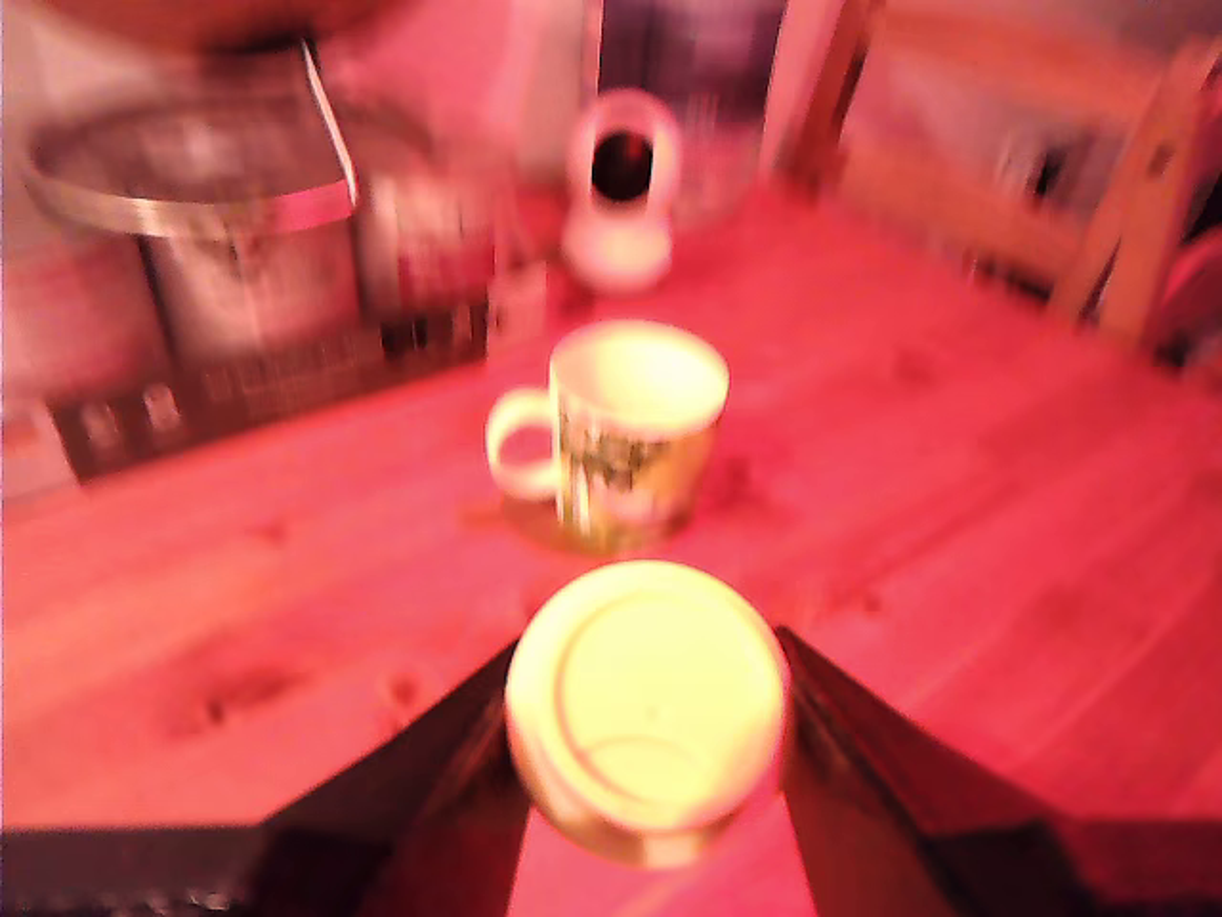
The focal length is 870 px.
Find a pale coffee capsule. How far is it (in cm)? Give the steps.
Location: (644, 702)
Opposite edges: (540, 809), (751, 607)
Size in the image = sqrt((751 - 540)**2 + (809 - 607)**2) = 292 px
Actual size ~ 3.6 cm
Distance = focal length * actual size / size in the image = 870 * 3.6 / 292 = 10.7 cm
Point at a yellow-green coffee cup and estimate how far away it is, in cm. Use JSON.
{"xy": [621, 430], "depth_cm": 33.1}
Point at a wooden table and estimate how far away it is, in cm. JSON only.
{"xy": [991, 497], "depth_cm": 44.5}
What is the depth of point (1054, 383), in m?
0.53
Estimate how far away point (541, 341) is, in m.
0.51
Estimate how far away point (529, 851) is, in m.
0.29
